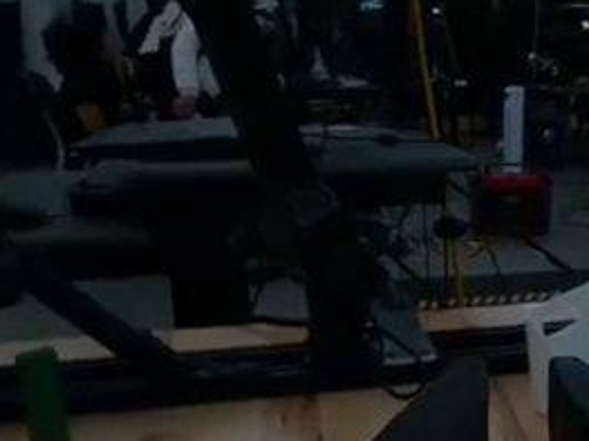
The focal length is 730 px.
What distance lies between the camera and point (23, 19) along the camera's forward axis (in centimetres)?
449.7

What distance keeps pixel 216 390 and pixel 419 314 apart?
24.7 centimetres

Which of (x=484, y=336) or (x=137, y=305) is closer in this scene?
(x=484, y=336)

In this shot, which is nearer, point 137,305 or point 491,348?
point 491,348

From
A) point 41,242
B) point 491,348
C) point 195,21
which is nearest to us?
point 195,21

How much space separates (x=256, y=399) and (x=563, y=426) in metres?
0.568

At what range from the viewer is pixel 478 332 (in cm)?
69.0

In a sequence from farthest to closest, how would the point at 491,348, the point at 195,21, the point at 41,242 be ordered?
the point at 41,242
the point at 491,348
the point at 195,21

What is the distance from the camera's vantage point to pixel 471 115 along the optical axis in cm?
528.9

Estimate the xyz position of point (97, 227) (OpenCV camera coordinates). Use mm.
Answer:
(-248, 11, 1024)

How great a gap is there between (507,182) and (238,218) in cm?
329.4

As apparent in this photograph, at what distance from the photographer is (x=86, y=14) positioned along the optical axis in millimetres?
4454

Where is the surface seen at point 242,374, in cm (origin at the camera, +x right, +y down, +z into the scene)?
(-4.1, 13.2, 63.6)

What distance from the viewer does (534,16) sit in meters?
5.052

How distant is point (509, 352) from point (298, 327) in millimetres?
224

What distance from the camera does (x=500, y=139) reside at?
16.873 feet

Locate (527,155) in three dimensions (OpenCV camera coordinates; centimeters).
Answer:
(167.6, -47.6, 508.1)

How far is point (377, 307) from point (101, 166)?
509mm

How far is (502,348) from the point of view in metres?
0.659

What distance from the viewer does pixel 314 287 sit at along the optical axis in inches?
24.74

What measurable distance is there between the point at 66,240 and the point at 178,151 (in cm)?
17.9

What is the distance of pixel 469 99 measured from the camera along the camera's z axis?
526.8cm
